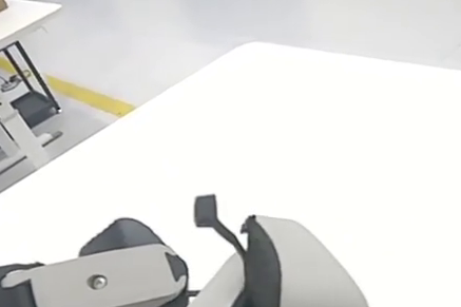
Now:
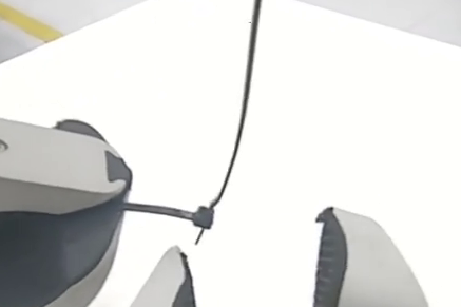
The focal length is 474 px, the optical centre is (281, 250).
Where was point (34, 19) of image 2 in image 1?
[97, 93]
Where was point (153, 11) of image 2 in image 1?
[200, 80]
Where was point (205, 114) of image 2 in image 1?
[255, 172]
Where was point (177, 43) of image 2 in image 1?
[224, 107]
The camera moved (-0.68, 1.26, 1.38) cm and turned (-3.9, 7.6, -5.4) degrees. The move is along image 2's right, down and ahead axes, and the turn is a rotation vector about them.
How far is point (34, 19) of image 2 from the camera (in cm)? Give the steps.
Match in image 1: (97, 93)
Lens distortion: small
Corrected for the turn = (97, 93) rotated by (3.9, -7.6, 5.4) degrees = (33, 24)
Parallax in y = 24 - 19 = 5 px, too small to triangulate
Estimated depth ~ 214.0 cm
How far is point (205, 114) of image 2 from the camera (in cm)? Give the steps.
Match in image 1: (255, 172)
Lens distortion: small
Corrected for the turn = (255, 172) rotated by (3.9, -7.6, 5.4) degrees = (200, 132)
Parallax in y = 132 - 114 = 18 px
Pixels from centre = 132 - 250 = -118 px
Depth = (focal length * move down - pixels from centre * move ahead) / parallax = (474 * 1.26 - (-118) * 1.38) / 18 = (597.24 - (-162.84)) / 18 = 760.08 / 18 = 42.2 cm
